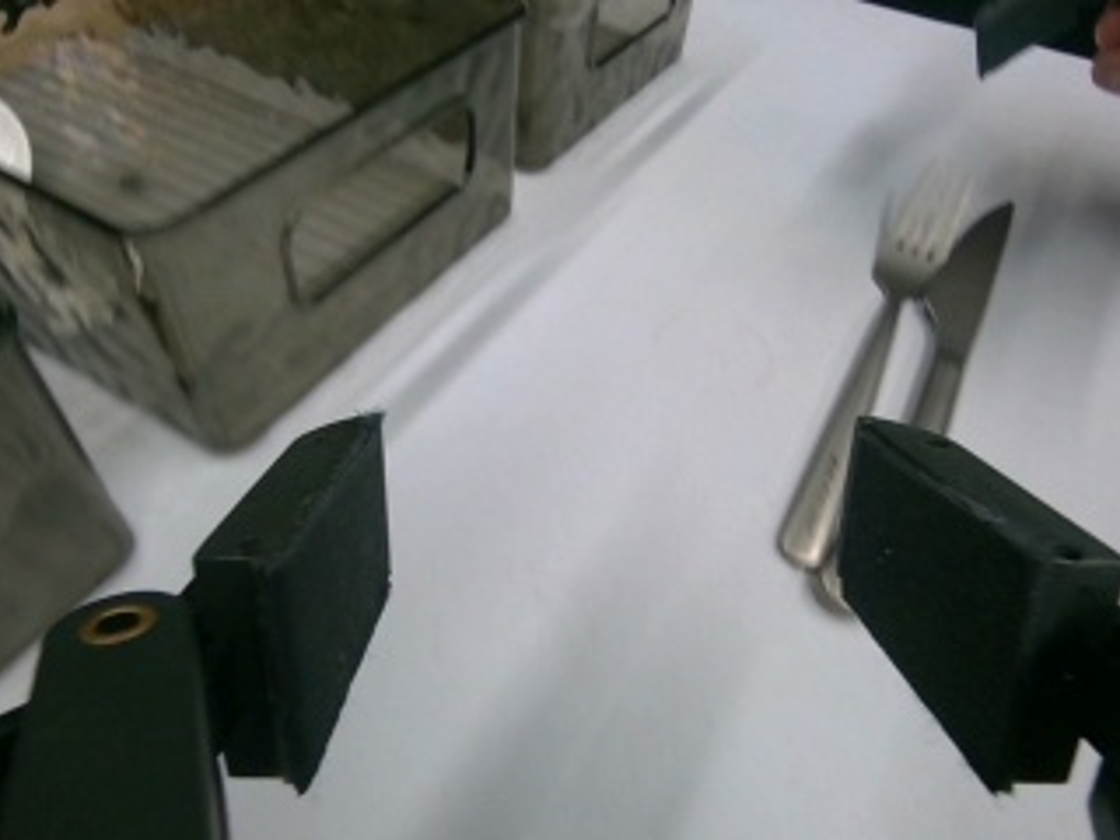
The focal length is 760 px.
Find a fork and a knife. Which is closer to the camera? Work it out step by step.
Fork: pixel (922, 222), depth ~ 31.1 cm
Knife: pixel (960, 292), depth ~ 28.2 cm
Depths: 28.2 < 31.1
Closer to the camera: knife
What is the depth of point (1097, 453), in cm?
23.9
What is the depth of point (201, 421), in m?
0.203
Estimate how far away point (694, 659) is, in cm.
18.6
